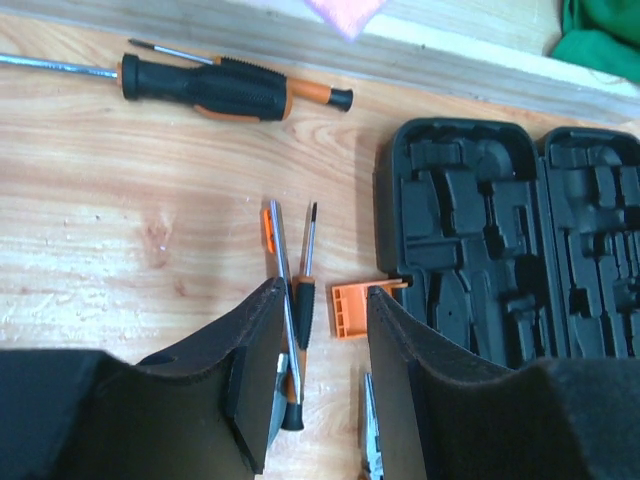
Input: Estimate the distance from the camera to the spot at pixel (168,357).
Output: ~0.075 m
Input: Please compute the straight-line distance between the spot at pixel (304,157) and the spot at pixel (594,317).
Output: ~0.287 m
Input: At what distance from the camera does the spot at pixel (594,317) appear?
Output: ~0.338 m
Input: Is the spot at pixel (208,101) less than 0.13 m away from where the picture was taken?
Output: No
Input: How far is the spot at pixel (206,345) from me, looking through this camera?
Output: ~0.084 m
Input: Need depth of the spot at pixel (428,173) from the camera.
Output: ~0.289 m
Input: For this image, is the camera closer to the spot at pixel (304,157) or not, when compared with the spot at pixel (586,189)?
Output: Yes
